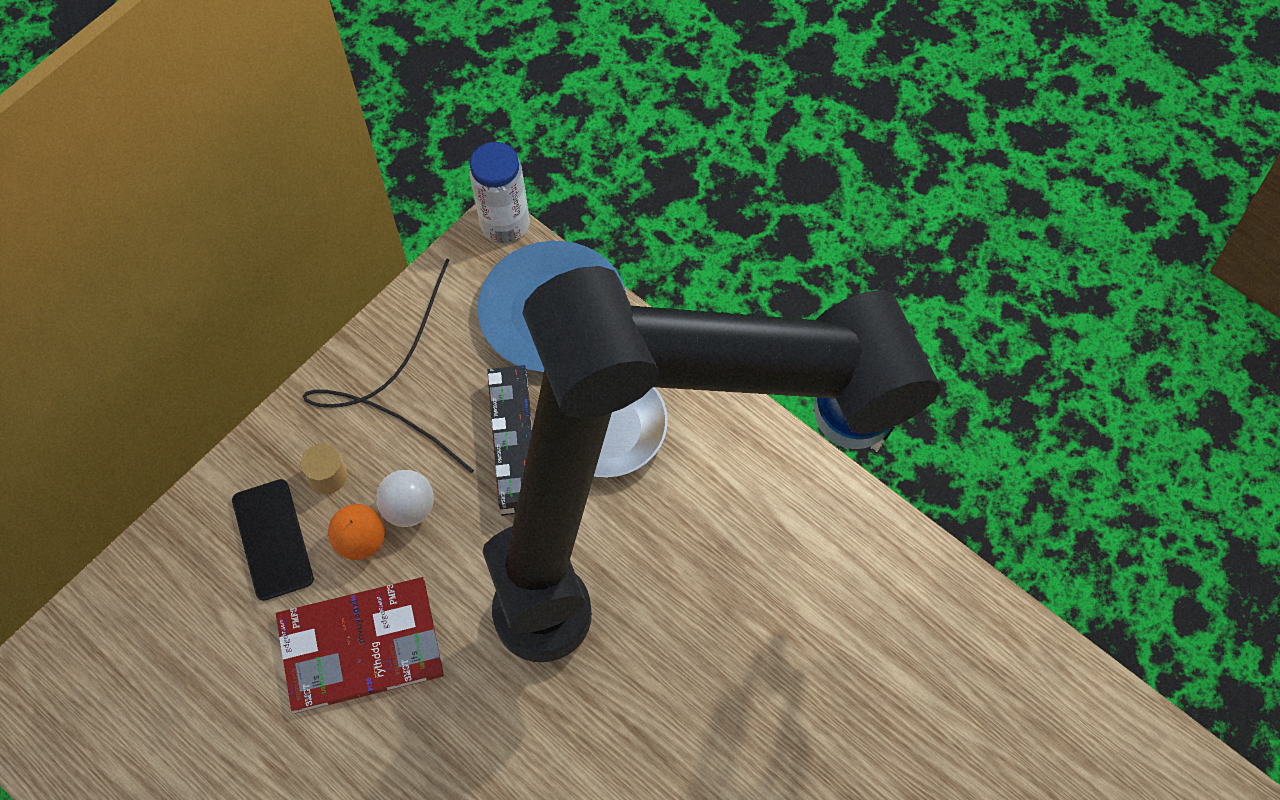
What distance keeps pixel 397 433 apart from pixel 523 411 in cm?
16.5

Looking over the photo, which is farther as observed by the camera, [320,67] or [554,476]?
[320,67]

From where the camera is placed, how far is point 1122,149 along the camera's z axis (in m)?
2.978

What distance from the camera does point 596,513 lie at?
196.8 centimetres

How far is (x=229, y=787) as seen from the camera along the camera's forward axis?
183.4 cm

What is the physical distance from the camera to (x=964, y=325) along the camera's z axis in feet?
9.279

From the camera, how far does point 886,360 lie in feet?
4.560

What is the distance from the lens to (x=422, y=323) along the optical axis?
2.081m

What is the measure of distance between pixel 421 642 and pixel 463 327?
0.423 meters

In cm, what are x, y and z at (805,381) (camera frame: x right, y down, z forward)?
(14.2, -1.6, 138.9)

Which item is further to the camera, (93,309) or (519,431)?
(93,309)

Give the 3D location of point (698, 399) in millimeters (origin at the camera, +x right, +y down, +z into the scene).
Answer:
(73, -1, 2031)

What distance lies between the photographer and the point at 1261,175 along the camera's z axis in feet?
9.671

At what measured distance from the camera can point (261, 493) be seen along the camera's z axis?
1.980 metres

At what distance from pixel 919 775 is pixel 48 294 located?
4.005ft

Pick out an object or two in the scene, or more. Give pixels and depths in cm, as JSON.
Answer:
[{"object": "phone", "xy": [272, 540], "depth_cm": 195.3}, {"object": "box", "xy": [509, 431], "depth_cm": 197.6}]

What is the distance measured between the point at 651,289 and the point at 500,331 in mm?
839

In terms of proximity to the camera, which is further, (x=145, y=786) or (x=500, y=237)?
(x=500, y=237)
